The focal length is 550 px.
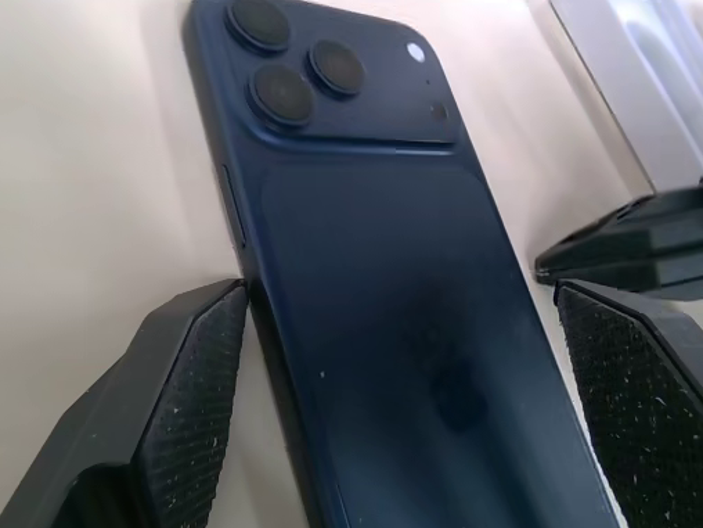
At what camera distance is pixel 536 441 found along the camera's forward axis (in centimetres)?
12.4

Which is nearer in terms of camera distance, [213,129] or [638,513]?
[638,513]

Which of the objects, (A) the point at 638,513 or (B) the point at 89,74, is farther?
(B) the point at 89,74

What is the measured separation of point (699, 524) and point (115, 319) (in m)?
0.087

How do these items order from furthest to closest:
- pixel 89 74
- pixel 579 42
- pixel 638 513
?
pixel 579 42 → pixel 89 74 → pixel 638 513

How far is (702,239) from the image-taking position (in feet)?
0.472

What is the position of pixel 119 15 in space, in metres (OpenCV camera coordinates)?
(-0.049, -0.052, 0.112)

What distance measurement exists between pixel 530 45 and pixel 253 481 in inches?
7.69

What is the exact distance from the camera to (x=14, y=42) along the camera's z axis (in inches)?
3.94

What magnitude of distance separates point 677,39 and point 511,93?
0.485 feet

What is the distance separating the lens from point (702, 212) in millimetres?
142

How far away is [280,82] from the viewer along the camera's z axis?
120 mm

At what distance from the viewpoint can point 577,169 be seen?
0.650ft

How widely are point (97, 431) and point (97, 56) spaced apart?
79 mm

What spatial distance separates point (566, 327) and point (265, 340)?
56mm

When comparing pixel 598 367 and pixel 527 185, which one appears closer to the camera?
pixel 598 367

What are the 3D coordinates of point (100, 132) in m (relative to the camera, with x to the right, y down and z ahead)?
(-0.048, -0.025, 0.102)

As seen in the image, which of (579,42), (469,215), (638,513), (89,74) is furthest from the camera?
(579,42)

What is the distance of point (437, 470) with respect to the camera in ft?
0.352

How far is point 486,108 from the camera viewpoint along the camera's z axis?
0.180m

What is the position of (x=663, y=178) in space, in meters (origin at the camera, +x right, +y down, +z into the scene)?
(0.129, -0.036, 0.223)

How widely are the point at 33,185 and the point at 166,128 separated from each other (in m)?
0.027

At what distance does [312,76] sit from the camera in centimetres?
12.8
